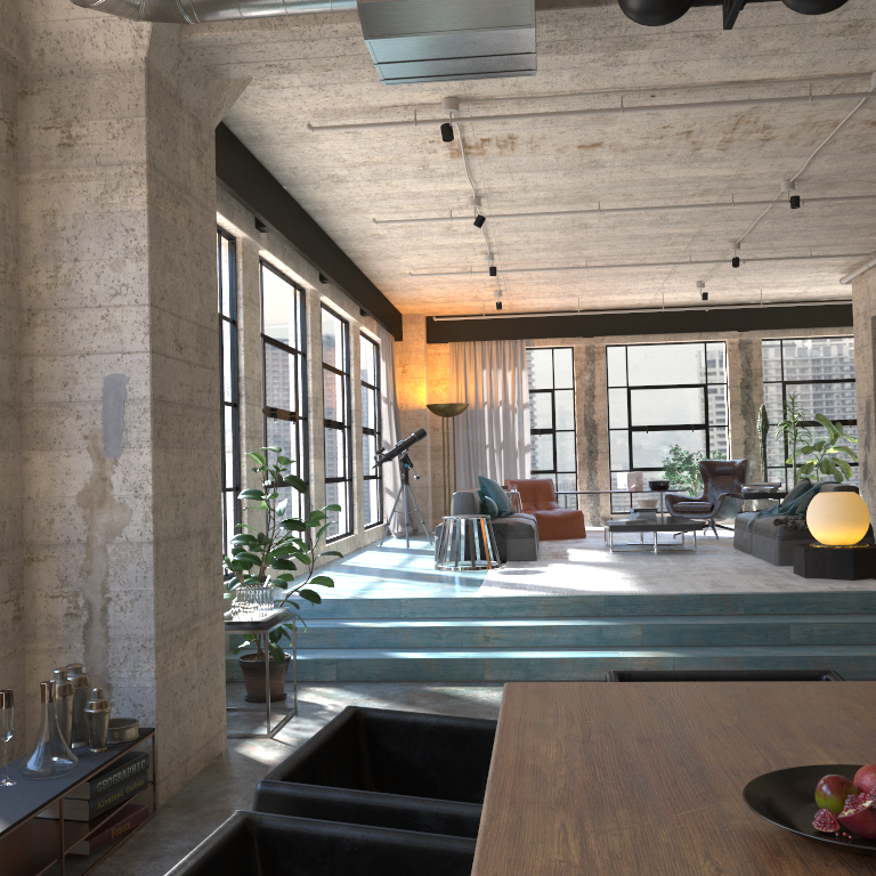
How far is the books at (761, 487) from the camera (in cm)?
1101.2
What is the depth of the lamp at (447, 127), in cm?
627.8
